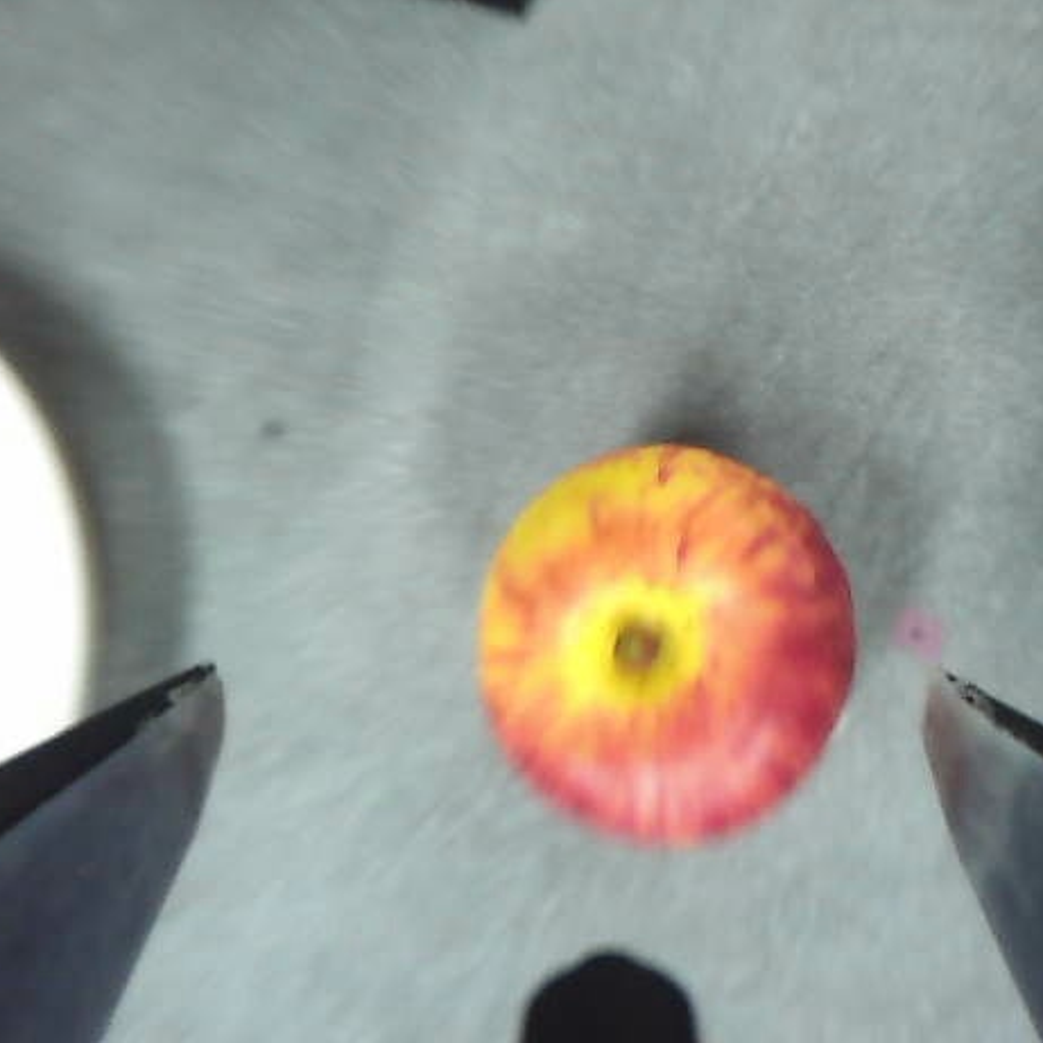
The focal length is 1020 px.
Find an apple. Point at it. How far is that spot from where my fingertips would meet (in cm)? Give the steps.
Where the fingertips would meet: pixel (596, 693), depth ~ 13.4 cm
Apple: pixel (666, 623), depth ~ 17.2 cm
Forward = object depth - fingertip depth = 17.2 - 13.4 = 3.8 cm
Right of the fingertips ~ 1.2 cm
Down from the fingertips ~ -0.4 cm
Distance = sqrt(forward**2 + right**2 + down**2) = sqrt(3.8**2 + 1.2**2 + (-0.4)**2) = 4.0 cm
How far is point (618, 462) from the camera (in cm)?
18.1
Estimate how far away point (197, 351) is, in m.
0.25
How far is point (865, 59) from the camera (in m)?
0.24
